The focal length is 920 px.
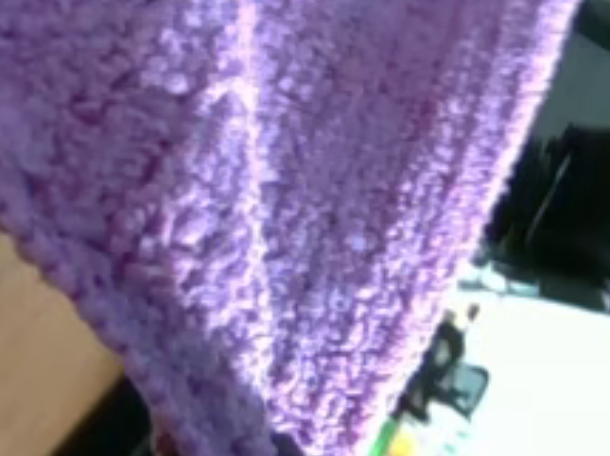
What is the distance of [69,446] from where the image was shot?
31.2 cm

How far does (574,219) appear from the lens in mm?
443

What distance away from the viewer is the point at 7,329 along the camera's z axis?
22.0 centimetres

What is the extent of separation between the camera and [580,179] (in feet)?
1.482

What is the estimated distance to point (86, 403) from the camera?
0.304 meters

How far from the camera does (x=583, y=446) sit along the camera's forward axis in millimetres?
3297

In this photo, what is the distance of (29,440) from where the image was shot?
273 mm
